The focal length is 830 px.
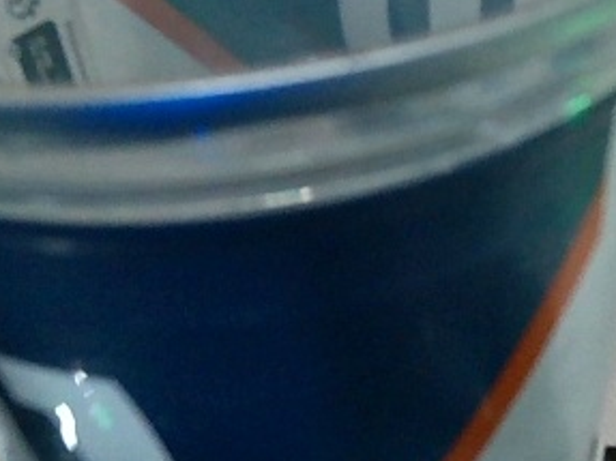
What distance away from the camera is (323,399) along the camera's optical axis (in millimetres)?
94

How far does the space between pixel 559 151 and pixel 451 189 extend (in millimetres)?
22

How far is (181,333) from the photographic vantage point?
9.0 centimetres

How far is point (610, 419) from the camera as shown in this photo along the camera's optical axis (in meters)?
0.173

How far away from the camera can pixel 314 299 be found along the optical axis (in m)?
0.088

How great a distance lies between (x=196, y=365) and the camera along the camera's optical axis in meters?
0.091

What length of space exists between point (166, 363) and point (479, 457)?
45 millimetres

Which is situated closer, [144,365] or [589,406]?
[144,365]

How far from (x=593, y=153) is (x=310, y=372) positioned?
0.054m

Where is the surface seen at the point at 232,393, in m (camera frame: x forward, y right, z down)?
(0.092, -0.008, 0.017)

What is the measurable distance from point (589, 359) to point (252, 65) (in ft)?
0.263

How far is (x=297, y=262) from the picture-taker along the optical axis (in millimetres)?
88

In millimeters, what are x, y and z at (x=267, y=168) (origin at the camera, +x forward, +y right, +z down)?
(90, -4, -7)

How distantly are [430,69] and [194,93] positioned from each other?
0.026m

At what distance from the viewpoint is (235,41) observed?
0.409ft

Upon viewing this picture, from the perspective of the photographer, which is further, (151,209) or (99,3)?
(99,3)

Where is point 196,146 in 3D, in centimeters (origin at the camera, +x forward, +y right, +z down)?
(9.0, -1.2, -0.9)

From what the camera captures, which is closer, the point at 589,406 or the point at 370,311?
the point at 370,311

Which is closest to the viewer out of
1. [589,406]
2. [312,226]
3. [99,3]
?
[312,226]

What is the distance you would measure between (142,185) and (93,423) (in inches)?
1.09

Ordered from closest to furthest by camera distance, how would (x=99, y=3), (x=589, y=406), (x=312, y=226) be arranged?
(x=312, y=226) → (x=99, y=3) → (x=589, y=406)

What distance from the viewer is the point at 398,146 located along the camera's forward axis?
0.304 ft

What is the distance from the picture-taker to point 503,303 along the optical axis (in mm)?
106
